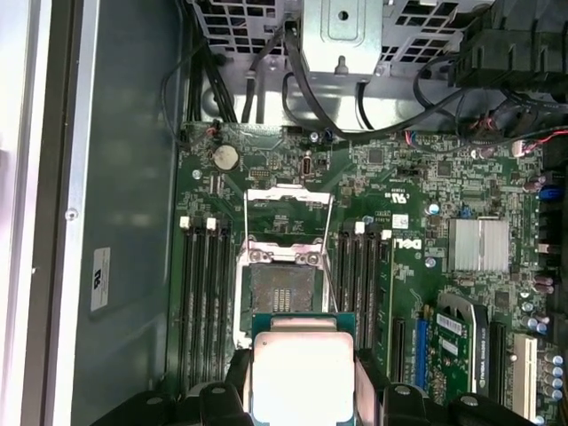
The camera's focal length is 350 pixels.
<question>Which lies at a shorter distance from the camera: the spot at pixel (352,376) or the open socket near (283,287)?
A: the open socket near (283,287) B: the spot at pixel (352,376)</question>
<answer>B</answer>
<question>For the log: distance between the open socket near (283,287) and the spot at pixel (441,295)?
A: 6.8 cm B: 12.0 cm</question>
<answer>B</answer>
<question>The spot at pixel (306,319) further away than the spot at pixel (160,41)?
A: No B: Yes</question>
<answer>A</answer>
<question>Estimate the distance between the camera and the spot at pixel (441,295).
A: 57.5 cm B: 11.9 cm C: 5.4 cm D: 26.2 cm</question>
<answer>D</answer>
